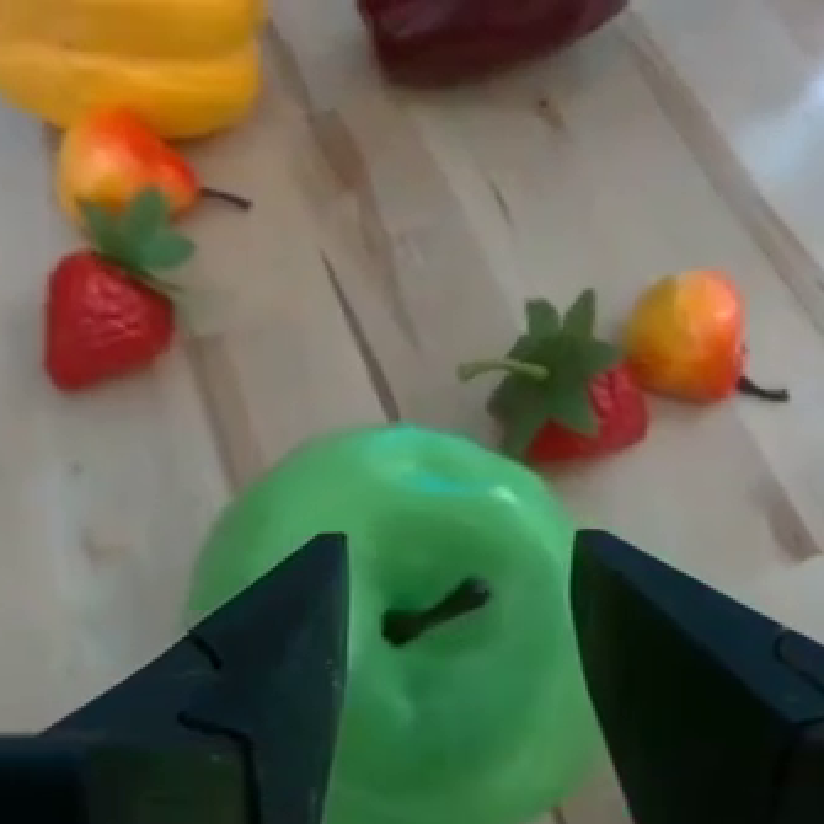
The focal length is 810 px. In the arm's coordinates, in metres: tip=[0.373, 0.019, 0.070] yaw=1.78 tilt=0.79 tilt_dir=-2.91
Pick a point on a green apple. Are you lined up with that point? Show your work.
Green apple: at (387, 645)
Where the gripper would land if it went straight down: (474, 598)
Gap right in the picture ≈ -0.013 m
Gap up in the picture ≈ -0.005 m
Picture right, in the arm's axes = (cos(yaw), sin(yaw)) = (cos(1.78), sin(1.78)) = (-0.208, 0.978)
Picture up, in the arm's axes = (-sin(yaw), cos(yaw)) = (-0.978, -0.208)
Move = gap right * picture right + gap up * picture up = -0.013 * (-0.208, 0.978) + (-0.005) * (-0.978, -0.208) = (0.008, -0.012) m
New position = tip + move = (0.373, 0.019) + (0.008, -0.012) = (0.381, 0.007) m
Distance to move = sqrt(0.008^2 + (-0.012)^2) = 0.014 m
Lined up (within 0.02 m)? 0.014 < 0.02, so yes
